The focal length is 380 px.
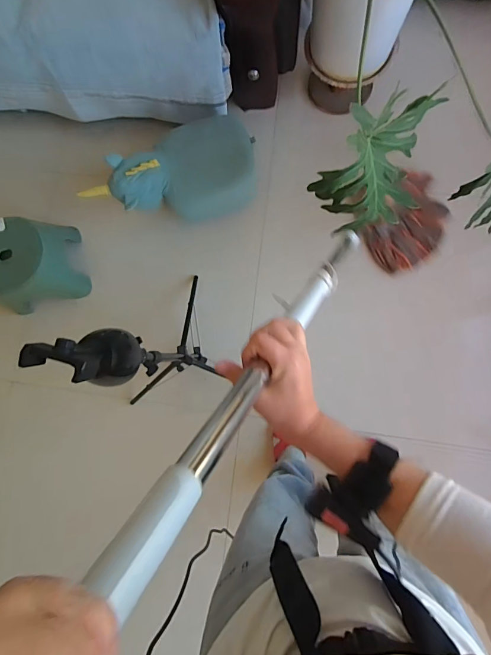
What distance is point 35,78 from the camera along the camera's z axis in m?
1.141

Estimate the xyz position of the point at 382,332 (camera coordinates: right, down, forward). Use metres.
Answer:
(0.446, 0.012, 1.252)

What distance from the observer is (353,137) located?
61.9 cm

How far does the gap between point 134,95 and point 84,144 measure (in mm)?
457

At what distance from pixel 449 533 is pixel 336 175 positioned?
625 mm

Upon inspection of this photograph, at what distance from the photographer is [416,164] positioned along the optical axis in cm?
119.1

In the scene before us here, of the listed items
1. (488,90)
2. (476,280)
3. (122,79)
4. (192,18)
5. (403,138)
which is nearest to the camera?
(403,138)

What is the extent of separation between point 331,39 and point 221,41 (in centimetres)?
29.5

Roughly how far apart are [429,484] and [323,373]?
0.939 metres

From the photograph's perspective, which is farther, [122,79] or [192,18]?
[122,79]

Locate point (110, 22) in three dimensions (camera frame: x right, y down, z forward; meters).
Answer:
(-0.367, -0.828, 0.968)

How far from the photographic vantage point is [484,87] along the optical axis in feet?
4.311

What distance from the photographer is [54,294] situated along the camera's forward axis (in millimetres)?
1248

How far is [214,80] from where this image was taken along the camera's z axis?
3.404 ft

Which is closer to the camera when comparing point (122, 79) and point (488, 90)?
point (122, 79)

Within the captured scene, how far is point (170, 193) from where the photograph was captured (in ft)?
3.598

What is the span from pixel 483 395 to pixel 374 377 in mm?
324

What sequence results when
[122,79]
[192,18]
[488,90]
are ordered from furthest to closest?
1. [488,90]
2. [122,79]
3. [192,18]

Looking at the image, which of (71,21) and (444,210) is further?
(444,210)

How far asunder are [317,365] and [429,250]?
0.508 metres

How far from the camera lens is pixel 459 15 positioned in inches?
48.56

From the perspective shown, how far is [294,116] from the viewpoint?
1.276m

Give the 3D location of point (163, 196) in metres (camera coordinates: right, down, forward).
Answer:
(-0.241, -0.387, 1.088)
